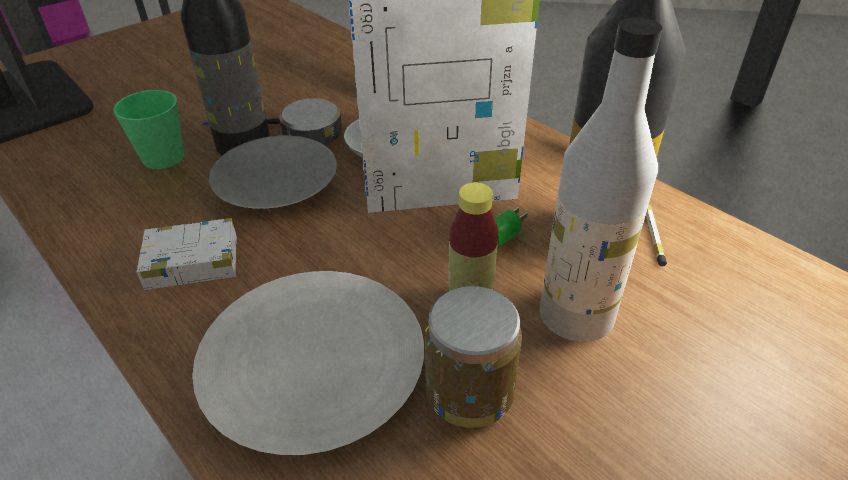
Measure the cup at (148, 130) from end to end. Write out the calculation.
Real span ≈ 10.4 cm
Edge pixels: (142, 91), (155, 168)
Apparent span = sqrt((155 - 142)^2 + (168 - 91)^2) = 78 px
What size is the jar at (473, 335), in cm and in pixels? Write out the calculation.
Real span ≈ 12.0 cm
Edge pixels: (473, 286), (473, 427)
Apparent span = 427 - 286 = 141 px
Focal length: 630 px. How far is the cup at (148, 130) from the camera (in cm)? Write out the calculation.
Depth = focal length * real span / apparent span = 630 * 10.4 / 78 = 84.0 cm
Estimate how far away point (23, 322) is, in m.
1.535
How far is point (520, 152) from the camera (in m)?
0.742
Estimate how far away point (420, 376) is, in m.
0.589
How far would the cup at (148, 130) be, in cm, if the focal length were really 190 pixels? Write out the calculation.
Depth = focal length * real span / apparent span = 190 * 10.4 / 78 = 25.3 cm
